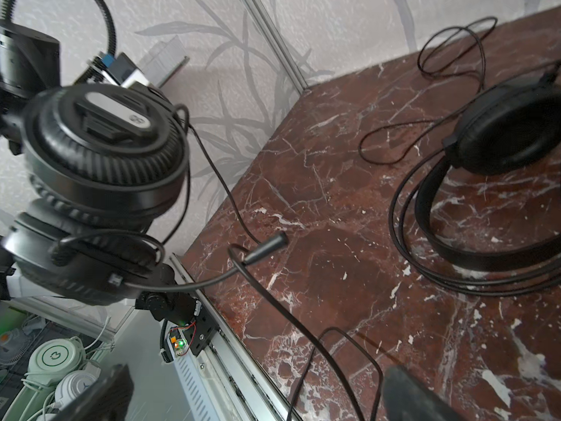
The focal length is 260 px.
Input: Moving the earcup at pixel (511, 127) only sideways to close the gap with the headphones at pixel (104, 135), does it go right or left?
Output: left
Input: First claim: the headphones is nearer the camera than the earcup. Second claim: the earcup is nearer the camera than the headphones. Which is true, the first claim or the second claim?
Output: the first claim
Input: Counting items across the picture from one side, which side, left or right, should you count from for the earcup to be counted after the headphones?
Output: left
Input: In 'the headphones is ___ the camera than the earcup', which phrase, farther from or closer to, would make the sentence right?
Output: closer to
